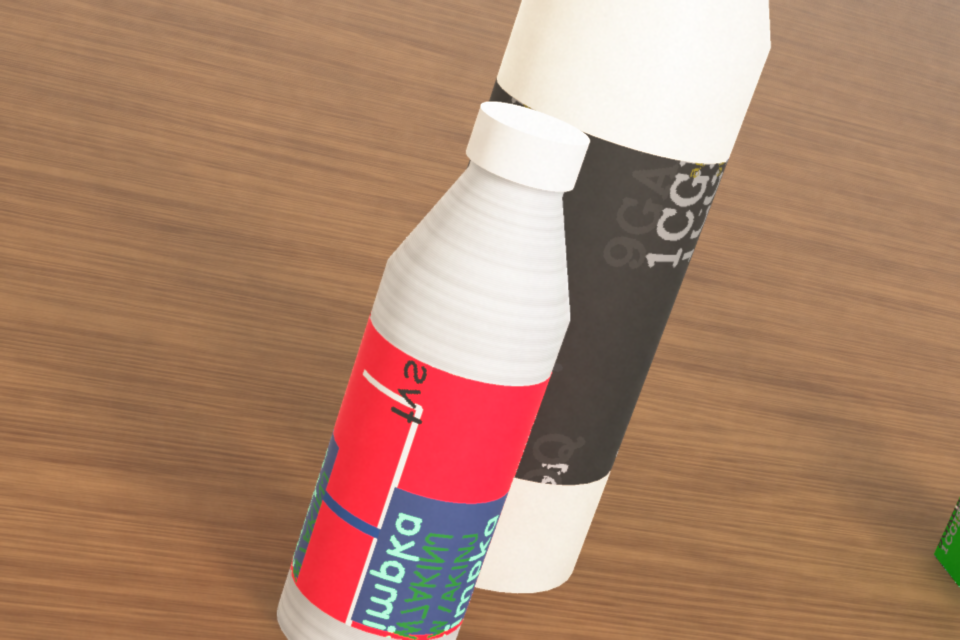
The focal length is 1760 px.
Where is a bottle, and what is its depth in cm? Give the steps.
Pixel: (441, 395)
Edge pixels: (356, 357), (535, 415)
Span in the image = sqrt((535 - 356)^2 + (415 - 357)^2) = 188 px
Physical span ≈ 5.1 cm
Depth = focal length * physical span / span in the image = 1760 * 5.1 / 188 = 47.7 cm
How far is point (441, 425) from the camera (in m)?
0.460
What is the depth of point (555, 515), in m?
0.556
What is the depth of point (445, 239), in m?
0.456
